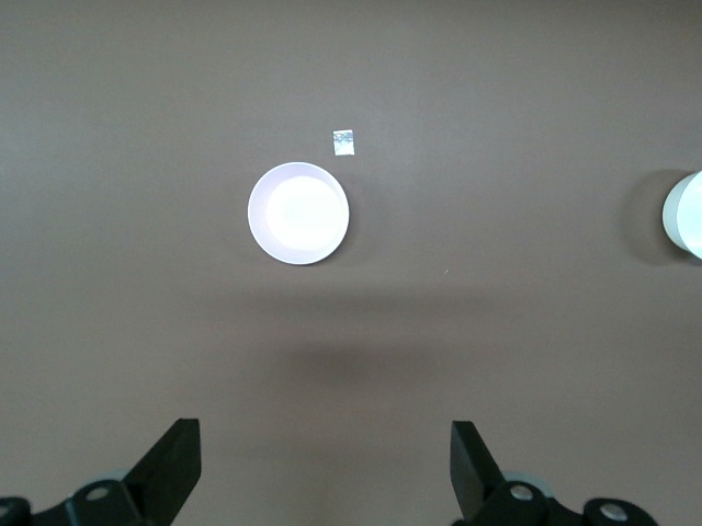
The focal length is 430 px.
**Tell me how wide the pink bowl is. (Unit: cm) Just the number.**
12.4

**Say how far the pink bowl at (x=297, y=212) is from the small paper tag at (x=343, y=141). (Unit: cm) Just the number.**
10.5

